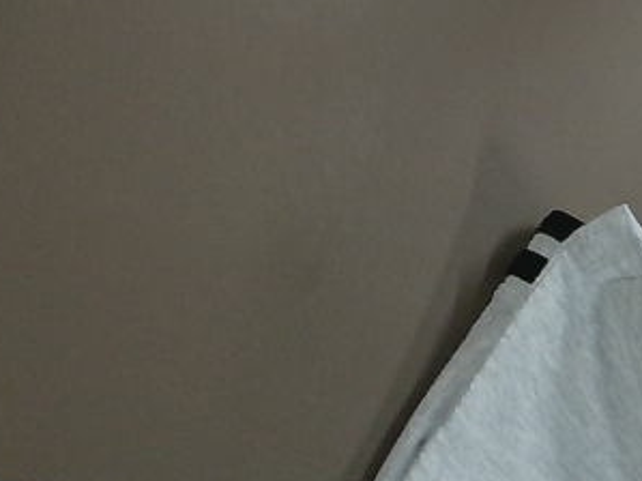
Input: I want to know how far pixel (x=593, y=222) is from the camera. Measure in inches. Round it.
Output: 16 inches
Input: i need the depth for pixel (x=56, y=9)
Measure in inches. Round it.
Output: 12 inches
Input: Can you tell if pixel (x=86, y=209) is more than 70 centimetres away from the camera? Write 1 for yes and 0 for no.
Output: 0
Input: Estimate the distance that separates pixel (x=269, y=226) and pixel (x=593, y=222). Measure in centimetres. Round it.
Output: 15 centimetres
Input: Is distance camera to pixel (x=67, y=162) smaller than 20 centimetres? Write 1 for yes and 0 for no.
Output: 0
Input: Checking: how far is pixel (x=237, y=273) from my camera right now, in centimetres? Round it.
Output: 32 centimetres
